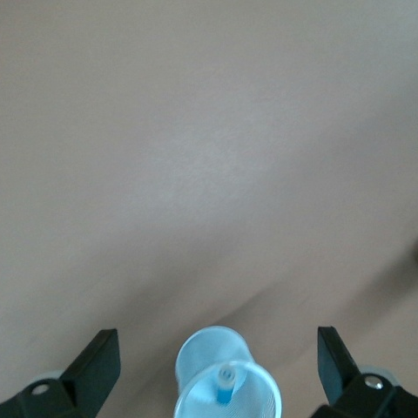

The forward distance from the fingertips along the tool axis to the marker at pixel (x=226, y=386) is ten centimetres.
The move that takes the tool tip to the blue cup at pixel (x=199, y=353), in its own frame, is three centimetres to the left, ten centimetres down and fifteen centimetres forward.
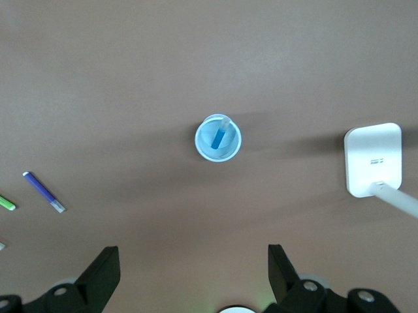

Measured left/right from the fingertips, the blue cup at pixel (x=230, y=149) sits six centimetres to the right.
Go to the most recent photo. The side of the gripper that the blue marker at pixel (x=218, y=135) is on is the right.
